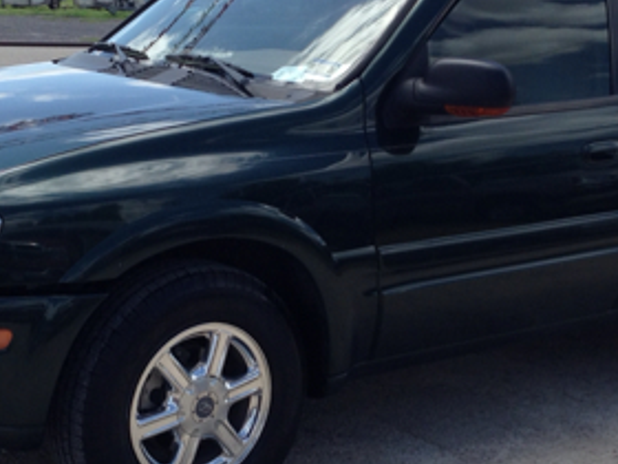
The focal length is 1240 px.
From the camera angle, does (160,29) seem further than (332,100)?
Yes

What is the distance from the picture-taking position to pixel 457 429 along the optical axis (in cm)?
463

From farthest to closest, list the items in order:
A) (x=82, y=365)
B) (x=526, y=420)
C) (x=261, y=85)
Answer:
(x=526, y=420) > (x=261, y=85) > (x=82, y=365)

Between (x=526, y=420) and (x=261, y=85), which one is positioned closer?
(x=261, y=85)

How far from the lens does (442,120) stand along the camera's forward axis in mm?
4023

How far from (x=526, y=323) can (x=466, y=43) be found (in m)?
1.02

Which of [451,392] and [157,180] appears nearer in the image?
[157,180]

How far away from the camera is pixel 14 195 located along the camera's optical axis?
3243 mm

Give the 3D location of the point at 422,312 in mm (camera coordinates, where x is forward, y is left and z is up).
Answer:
(4041, -372, -264)

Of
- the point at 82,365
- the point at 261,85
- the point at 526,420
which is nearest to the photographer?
the point at 82,365

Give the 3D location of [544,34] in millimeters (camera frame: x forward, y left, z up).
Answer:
(4374, -826, 693)

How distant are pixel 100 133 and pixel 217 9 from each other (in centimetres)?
123

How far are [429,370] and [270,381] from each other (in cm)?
176

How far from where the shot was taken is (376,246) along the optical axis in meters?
3.86

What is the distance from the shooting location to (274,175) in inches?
143

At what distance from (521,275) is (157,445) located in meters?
1.43

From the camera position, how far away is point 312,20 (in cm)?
423

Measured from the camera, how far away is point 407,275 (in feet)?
13.0

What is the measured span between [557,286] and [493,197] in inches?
19.1

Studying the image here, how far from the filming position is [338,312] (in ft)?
12.5

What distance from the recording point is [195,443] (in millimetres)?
3592

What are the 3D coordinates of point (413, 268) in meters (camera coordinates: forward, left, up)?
(3.97, -0.34, -0.12)

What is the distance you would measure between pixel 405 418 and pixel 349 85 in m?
1.46
